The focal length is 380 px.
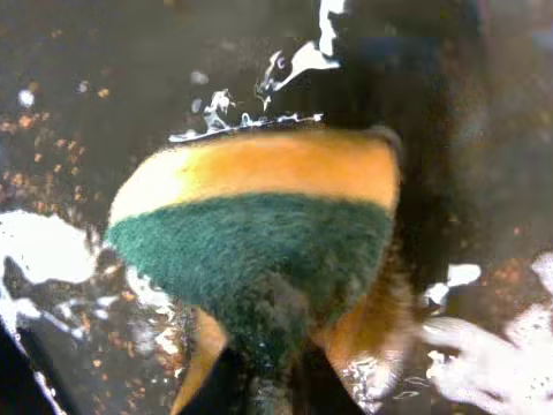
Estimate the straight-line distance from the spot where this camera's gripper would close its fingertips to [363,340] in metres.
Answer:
0.03

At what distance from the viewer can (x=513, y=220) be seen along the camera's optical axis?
0.09m

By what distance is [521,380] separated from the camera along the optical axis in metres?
0.10

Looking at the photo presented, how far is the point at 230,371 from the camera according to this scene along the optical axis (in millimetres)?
67

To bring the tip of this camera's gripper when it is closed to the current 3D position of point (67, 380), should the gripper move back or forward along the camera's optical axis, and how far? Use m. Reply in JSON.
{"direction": "forward", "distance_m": 0.023}

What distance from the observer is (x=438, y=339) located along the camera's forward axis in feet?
0.32

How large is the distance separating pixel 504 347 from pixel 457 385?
0.02 meters

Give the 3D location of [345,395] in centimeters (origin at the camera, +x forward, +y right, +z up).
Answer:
(6.0, 1.1, -3.0)

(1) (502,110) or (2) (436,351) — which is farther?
(2) (436,351)

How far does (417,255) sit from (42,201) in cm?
10.0

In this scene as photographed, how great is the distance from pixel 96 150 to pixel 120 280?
0.04 metres

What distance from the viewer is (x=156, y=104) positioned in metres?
0.09

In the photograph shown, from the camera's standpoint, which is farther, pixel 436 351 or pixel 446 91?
pixel 436 351

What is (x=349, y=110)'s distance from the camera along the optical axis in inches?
3.28

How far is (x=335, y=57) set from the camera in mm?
80

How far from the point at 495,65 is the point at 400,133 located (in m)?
0.02

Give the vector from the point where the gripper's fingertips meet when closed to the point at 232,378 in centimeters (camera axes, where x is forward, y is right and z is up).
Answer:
(-3.0, -0.6, 0.5)

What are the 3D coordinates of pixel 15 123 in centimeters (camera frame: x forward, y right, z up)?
(9.5, -6.7, 2.2)

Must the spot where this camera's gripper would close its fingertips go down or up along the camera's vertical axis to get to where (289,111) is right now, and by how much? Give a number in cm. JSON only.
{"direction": "up", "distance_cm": 5.6}

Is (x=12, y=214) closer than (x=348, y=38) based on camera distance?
No

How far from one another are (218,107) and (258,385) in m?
0.06

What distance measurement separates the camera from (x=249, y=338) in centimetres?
7.5

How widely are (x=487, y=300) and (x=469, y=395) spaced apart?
0.099 ft

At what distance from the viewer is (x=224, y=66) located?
84 millimetres

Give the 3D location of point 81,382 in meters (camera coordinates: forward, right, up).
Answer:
(0.118, -0.062, -0.056)
